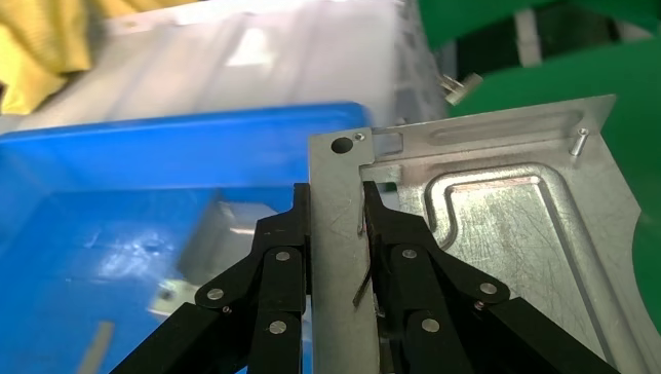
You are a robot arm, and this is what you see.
Camera-to-spot at pixel (591, 67) range?
=> ~68.5 centimeters
What's the distance from my viewpoint to the spot at pixel (584, 94)?
=> ~65.6 centimeters
How far would I have to move to get from the spot at pixel (16, 261) to the spot at pixel (53, 326) in a straight line?
=> ~10.7 centimeters
Is it the case that the spot at pixel (639, 229) is closer to the camera than the spot at pixel (16, 261)?
=> no
Would you say the spot at pixel (335, 55) lies more than 23 centimeters from where the camera is?
=> yes
What's the camera's distance to the spot at pixel (53, 326)?
=> ~34.2 centimeters
